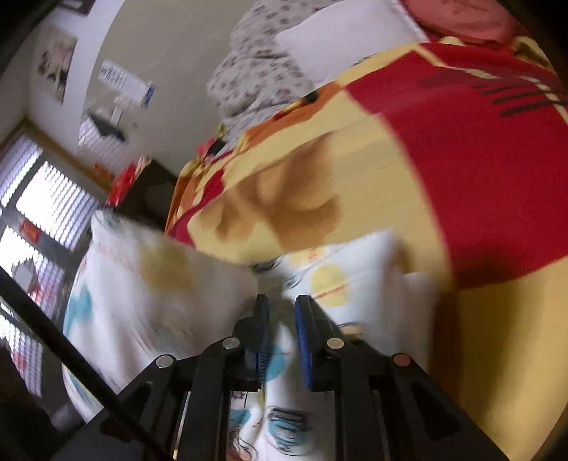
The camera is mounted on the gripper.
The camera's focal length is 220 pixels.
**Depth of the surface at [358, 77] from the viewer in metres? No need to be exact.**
I'd estimate 0.22 metres.

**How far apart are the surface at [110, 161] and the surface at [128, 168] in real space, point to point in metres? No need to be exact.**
I'd say 0.46 metres.

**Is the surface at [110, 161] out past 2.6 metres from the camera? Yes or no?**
no

